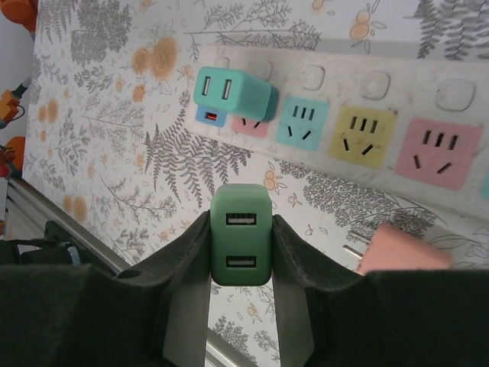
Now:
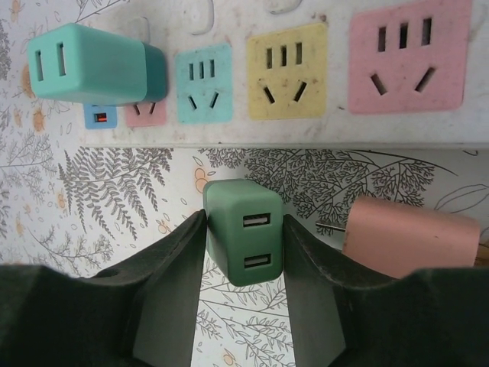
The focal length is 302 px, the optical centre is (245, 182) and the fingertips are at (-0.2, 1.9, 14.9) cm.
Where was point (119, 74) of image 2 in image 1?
[255, 105]
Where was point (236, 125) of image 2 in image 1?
[317, 155]
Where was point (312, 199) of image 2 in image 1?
[349, 216]
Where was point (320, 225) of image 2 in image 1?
[350, 234]
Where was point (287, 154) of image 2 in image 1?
[340, 181]
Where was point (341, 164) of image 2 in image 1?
[376, 198]
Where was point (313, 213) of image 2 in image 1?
[347, 225]
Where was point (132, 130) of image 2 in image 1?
[235, 133]
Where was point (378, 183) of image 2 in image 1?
[397, 217]
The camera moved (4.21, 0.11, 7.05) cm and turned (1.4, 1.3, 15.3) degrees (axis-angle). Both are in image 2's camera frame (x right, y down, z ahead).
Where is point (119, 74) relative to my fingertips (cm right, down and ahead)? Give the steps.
Same point in image 1: (255, 105)
Lens distortion: small
With the camera's turn undone = (255, 105) rotated by (-1.4, -1.3, -15.3) degrees = (229, 114)
Parallax in x = 229 - 119 = 110 px
Pixels from centre = 229 - 245 = -16 px
Depth = (focal length * move right - pixels from centre * move ahead) / parallax = (302 * 4.21 - (-16) * 7.05) / 110 = (1271.42 - (-112.8)) / 110 = 1384.22 / 110 = 12.6 cm
Right of the camera = (x - centre x) * depth / focal length = (119 - 245) * 12.6 / 302 = -5.3 cm
Down from the camera = (y - centre y) * depth / focal length = (74 - 182) * 12.6 / 302 = -4.5 cm
Offset = (right, down, depth) - fingertips = (-5.3, -4.5, 12.6) - (-0.2, 1.9, 14.9) = (-5.1, -6.4, -2.3) cm
Would closing now pinch that exact spot? no
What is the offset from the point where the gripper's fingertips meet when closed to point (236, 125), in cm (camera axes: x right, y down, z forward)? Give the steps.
Same point in image 1: (317, 155)
Lens distortion: small
With the camera's turn undone = (317, 155) rotated by (-1.4, -1.3, -15.3) degrees = (301, 145)
Parallax in x = 301 - 236 = 65 px
Pixels from centre = 301 - 245 = 56 px
Depth = (focal length * move right - pixels from centre * move ahead) / parallax = (302 * 4.21 - 56 * 7.05) / 65 = (1271.42 - 394.8) / 65 = 876.62 / 65 = 13.5 cm
Right of the camera = (x - centre x) * depth / focal length = (236 - 245) * 13.5 / 302 = -0.4 cm
Down from the camera = (y - centre y) * depth / focal length = (125 - 182) * 13.5 / 302 = -2.5 cm
Offset = (right, down, depth) - fingertips = (-0.4, -2.5, 13.5) - (-0.2, 1.9, 14.9) = (-0.2, -4.4, -1.4) cm
Would closing now pinch that exact spot? no
